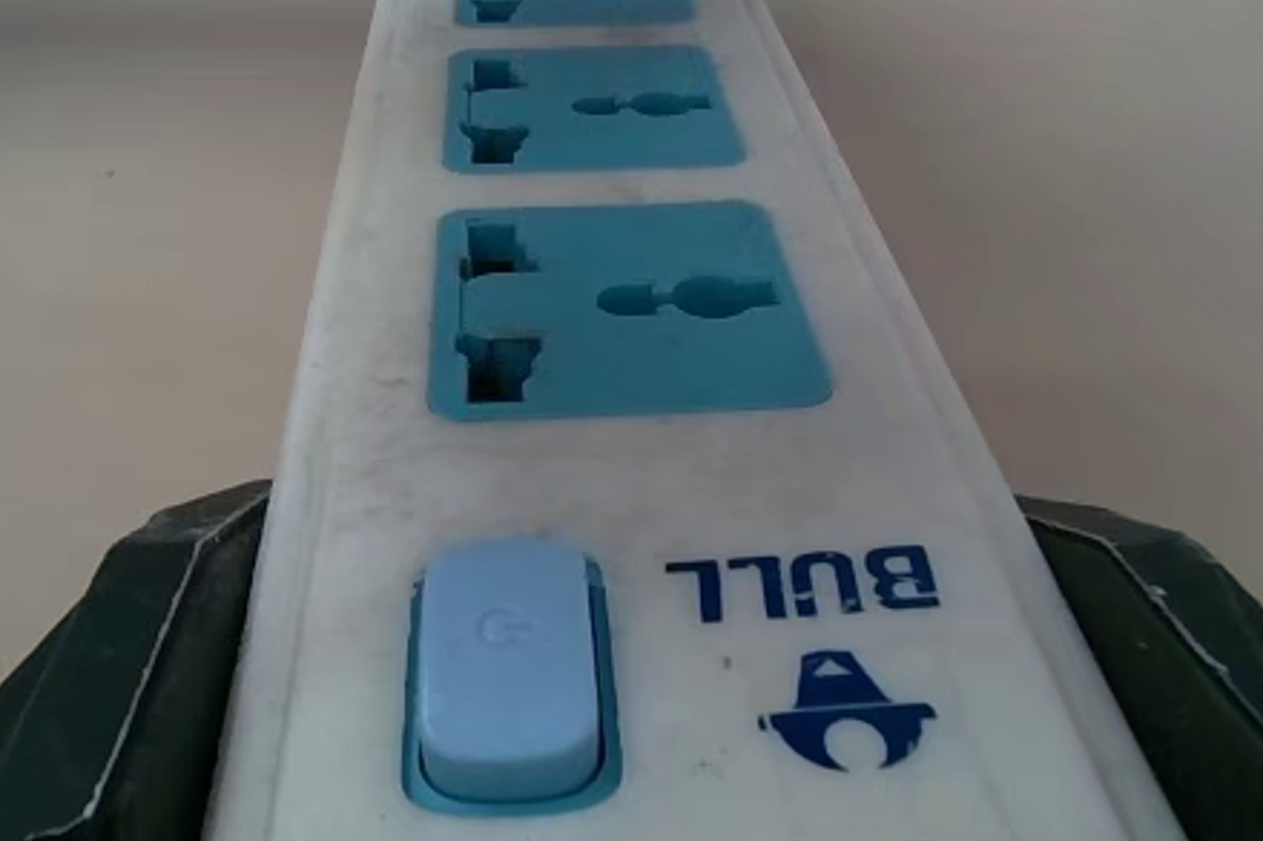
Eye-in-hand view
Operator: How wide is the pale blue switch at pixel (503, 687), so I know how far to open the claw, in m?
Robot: ~0.011 m.
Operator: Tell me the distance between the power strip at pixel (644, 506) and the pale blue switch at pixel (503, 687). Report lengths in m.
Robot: ~0.019 m.
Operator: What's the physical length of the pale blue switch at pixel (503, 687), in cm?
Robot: ~1.7 cm.
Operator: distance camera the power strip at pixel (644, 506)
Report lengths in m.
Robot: ~0.080 m.
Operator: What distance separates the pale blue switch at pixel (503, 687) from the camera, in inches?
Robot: ~2.6 in.
